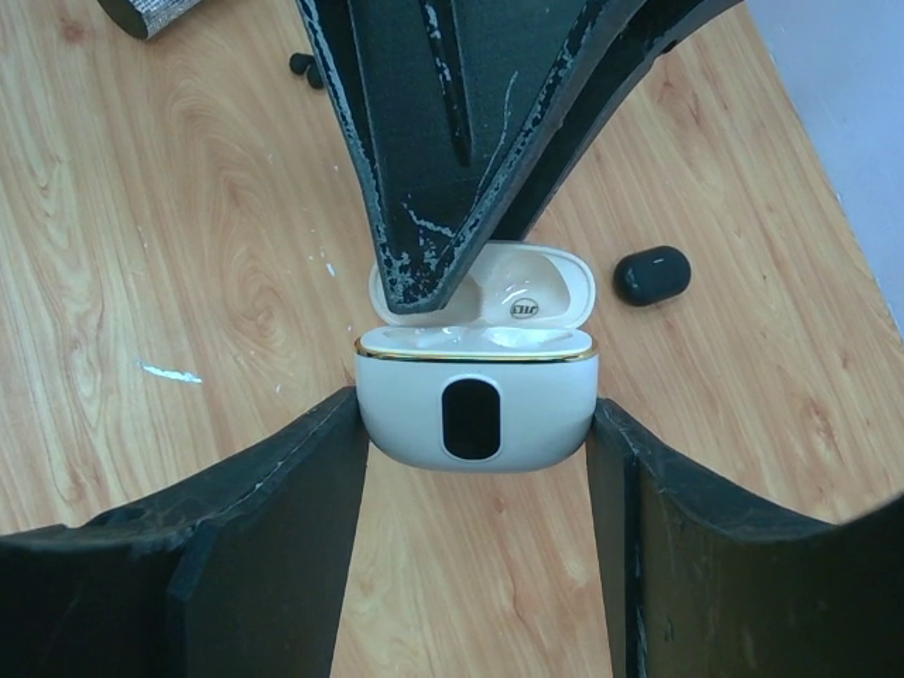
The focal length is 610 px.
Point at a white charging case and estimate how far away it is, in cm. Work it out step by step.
Pixel: (475, 373)
Endpoints: (356, 356), (596, 356)
Apparent size = 596 - 356 = 240 px
True size ≈ 5.0 cm
Distance = focal length * true size / apparent size = 610 * 5.0 / 240 = 12.7 cm
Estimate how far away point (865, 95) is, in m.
0.543
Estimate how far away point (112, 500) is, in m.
0.294
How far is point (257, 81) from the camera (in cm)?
38.3
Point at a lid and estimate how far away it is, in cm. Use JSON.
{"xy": [526, 288], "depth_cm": 13.7}
